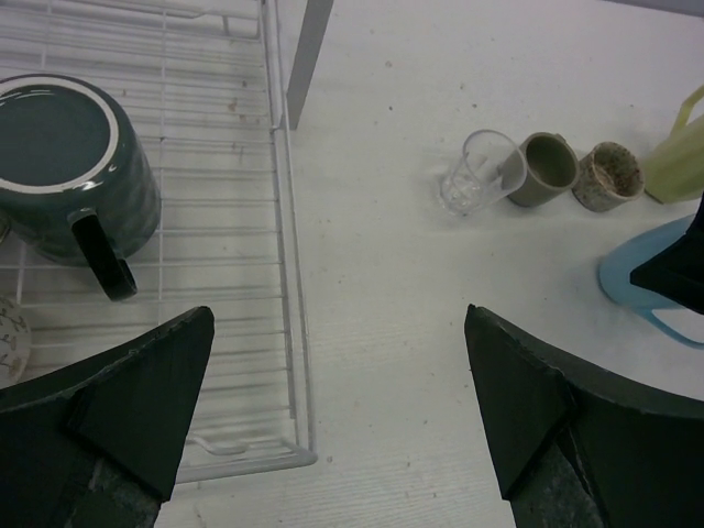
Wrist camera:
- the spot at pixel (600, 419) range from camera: 7.4 centimeters
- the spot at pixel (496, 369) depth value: 11.9 centimeters
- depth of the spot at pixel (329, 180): 41.2 centimeters
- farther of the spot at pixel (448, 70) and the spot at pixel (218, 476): The spot at pixel (448, 70)
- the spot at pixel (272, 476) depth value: 31.9 centimeters
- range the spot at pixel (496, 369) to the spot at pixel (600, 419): 4.5 centimeters
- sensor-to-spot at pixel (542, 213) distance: 46.8 centimeters
